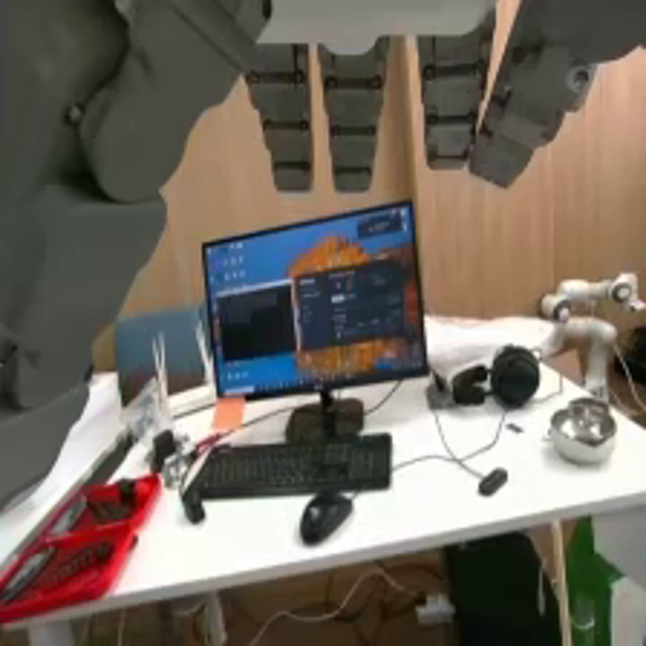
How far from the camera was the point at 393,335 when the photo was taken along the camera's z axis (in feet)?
3.160

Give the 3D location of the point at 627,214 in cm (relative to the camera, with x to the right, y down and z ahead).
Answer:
(193.5, -51.9, 252.7)

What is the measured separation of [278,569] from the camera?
0.646 m

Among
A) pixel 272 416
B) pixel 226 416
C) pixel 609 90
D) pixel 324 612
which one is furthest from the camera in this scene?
pixel 609 90

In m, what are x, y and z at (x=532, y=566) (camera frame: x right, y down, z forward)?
(0.460, 0.416, 0.881)

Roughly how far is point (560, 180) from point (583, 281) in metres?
0.530

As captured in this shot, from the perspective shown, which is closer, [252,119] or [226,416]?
[226,416]

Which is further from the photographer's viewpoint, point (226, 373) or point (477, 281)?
point (477, 281)

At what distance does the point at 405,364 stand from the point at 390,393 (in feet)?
0.520

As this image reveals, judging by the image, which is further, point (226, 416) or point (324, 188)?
point (324, 188)

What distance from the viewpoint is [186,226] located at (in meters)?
2.649

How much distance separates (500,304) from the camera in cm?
248.8

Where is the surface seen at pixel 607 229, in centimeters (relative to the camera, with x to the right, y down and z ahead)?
(181.0, -45.0, 253.5)

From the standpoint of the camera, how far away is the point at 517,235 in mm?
2423

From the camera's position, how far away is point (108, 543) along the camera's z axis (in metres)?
0.742

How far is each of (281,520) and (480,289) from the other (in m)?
2.067

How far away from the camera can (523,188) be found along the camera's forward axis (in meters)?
2.378

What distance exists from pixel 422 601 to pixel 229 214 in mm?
2041

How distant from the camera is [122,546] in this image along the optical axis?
0.709 metres

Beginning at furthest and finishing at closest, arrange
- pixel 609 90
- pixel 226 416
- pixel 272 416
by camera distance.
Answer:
pixel 609 90 > pixel 272 416 > pixel 226 416

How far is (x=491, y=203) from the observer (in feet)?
7.824

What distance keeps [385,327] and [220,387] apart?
44.4cm

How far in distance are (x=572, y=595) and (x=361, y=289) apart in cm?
95.4
